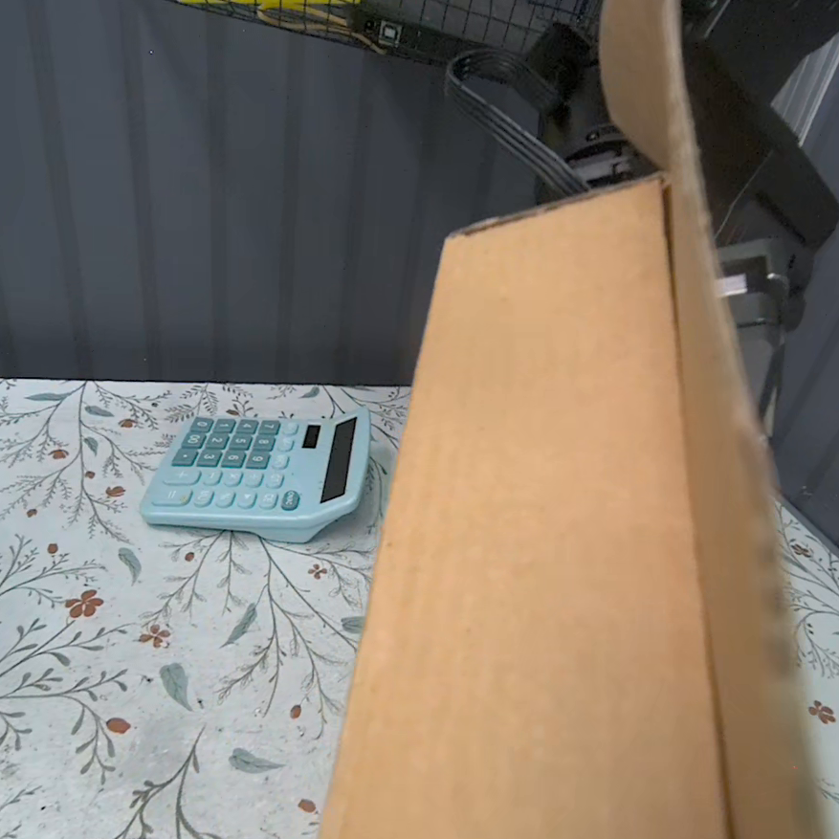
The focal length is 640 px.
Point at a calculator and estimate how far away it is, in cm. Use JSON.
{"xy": [270, 478], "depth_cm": 44.9}
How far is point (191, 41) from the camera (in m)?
0.470
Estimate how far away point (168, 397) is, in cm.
53.6
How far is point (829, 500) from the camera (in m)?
0.617
